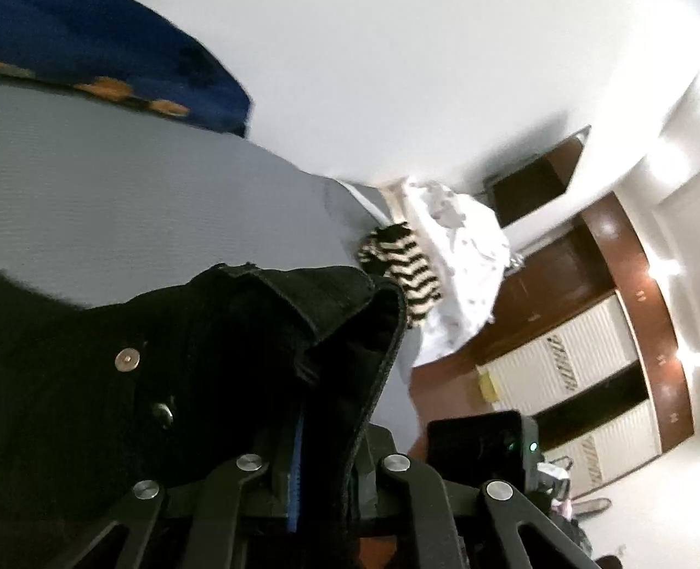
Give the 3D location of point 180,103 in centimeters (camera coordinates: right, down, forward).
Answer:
(-22.6, -25.5, 37.4)

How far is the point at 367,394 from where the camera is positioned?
9.5 centimetres

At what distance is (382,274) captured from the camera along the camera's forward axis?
853 mm

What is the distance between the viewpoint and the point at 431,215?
1.231 m

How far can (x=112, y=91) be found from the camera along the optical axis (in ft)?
0.935

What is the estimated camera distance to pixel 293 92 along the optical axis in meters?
0.568

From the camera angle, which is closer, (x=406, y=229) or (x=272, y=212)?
(x=272, y=212)

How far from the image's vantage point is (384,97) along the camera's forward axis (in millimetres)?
687

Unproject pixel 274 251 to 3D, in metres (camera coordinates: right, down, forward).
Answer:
(-0.106, -0.047, 0.467)

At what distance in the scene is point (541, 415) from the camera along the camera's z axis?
3.323 m

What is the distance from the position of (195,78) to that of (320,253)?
1.168 ft

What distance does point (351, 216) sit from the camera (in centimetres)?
90.0

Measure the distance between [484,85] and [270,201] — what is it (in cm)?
68.6

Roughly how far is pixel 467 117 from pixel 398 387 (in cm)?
79.1

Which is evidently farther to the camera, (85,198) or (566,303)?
(566,303)

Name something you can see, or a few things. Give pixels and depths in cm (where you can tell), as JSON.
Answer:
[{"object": "grey bed", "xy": [73, 185], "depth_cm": 22.6}, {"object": "striped garment", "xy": [402, 265], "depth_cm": 87.4}, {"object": "blue pillow", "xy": [61, 41]}]

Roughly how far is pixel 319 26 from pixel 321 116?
23.3 centimetres

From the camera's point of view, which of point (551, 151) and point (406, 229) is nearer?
point (406, 229)
